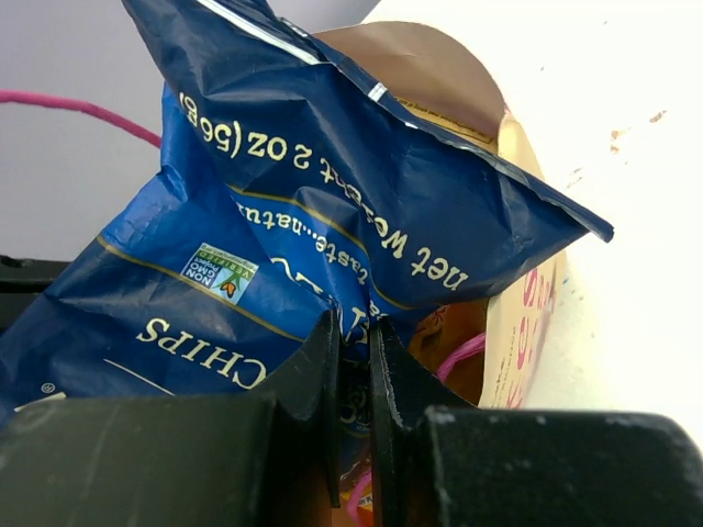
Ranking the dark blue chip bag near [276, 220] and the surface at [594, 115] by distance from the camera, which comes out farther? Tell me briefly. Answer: It's the surface at [594, 115].
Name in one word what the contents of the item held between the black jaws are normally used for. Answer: eating
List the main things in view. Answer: blue chip bag, black gripper, paper bag with pink handles, white surface
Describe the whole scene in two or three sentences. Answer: A black two-fingered gripper is pinching a dark blue bag of chips, whose printed text appears upside down. Behind it is an open tan paper bag with red lettering and pink cord handles. A white surface with a few brownish marks is on the right, and a plain grey area is at the upper left.
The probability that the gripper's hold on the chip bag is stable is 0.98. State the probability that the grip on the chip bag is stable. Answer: 0.98
